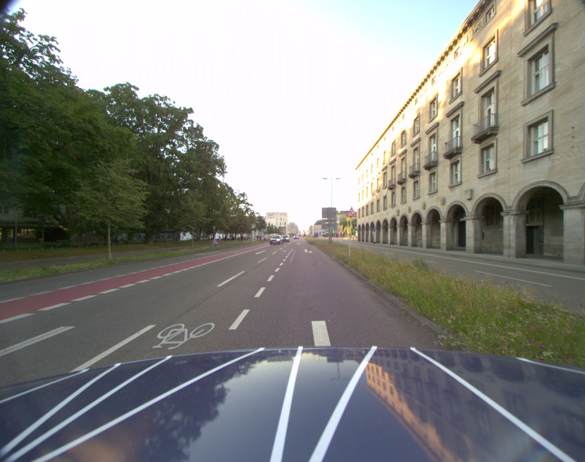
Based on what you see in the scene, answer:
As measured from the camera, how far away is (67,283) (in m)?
9.07

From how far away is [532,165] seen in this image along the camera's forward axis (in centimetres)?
1343

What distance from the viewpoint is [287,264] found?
41.1 feet

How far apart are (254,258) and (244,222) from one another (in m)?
27.2

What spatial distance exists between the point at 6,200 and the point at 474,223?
34626 mm

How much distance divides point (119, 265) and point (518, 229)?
85.5 feet

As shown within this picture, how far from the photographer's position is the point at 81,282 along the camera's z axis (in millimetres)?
9088

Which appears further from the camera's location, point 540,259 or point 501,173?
point 501,173

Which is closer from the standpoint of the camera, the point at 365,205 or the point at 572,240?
the point at 572,240

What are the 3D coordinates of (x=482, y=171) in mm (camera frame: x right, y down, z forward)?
(15615, -4823, 17376)

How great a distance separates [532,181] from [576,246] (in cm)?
458

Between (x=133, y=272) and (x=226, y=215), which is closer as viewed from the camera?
(x=133, y=272)

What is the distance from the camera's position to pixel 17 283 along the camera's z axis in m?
8.77

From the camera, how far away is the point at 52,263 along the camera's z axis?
14102 millimetres

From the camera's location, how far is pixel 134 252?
72.2ft

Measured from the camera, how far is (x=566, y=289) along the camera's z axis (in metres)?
6.74

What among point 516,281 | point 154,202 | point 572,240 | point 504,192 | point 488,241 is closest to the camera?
point 516,281

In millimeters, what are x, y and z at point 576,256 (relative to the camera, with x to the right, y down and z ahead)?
(15246, 1345, 11040)

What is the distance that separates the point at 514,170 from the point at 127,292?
22792 mm

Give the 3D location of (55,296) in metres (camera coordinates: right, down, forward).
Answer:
(-7.20, 1.99, 6.89)

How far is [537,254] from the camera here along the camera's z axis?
655 inches

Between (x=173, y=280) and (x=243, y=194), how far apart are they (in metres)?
55.4

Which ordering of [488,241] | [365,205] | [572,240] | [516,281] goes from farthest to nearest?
[365,205] > [488,241] > [572,240] > [516,281]
